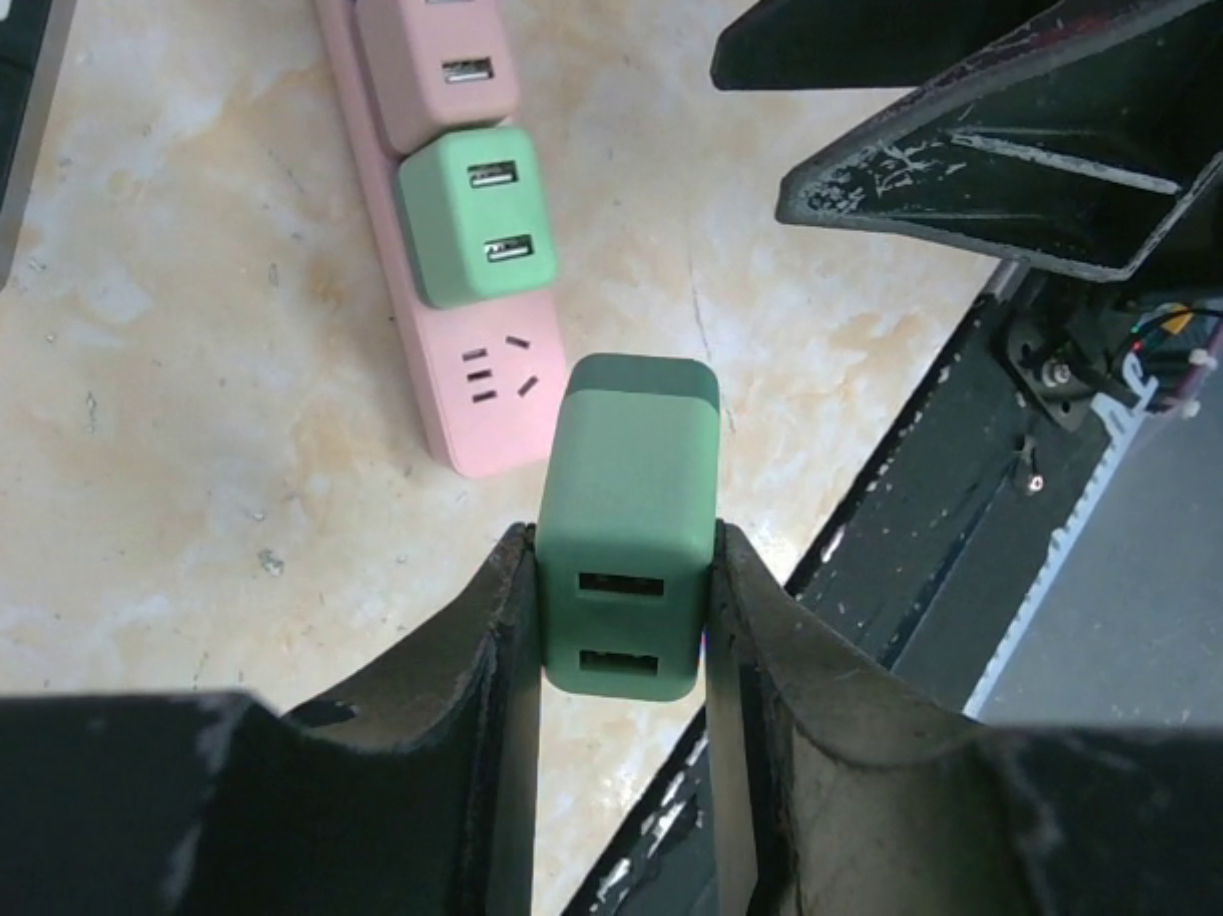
Question: Quick one: depth of the green plug at (634, 464)?
Answer: ~12.9 centimetres

Question: Give me the width of the green plug at (634, 464), please.
Answer: ~2.5 centimetres

Question: The green plug at (634, 464), length end to end?
Answer: ~5.5 centimetres

Question: Along the viewing direction, how far away is the pink power strip?
Answer: ~25.9 centimetres

